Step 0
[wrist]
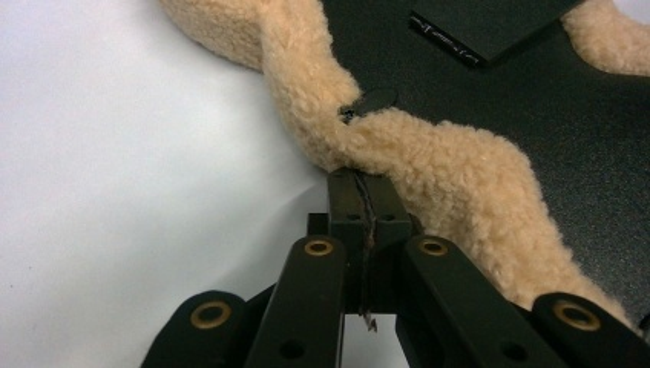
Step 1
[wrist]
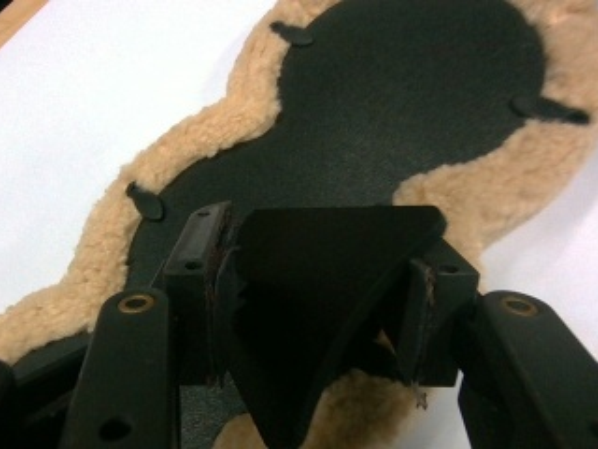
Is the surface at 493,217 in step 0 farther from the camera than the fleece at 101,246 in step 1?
no
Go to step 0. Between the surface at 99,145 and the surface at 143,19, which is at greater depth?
the surface at 143,19
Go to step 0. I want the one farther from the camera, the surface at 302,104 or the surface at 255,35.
the surface at 255,35
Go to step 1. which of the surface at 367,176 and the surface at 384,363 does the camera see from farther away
the surface at 367,176
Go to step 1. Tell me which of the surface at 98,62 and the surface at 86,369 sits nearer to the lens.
the surface at 86,369
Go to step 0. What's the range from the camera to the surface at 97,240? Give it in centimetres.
10.5 cm
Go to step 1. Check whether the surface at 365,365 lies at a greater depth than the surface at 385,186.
no
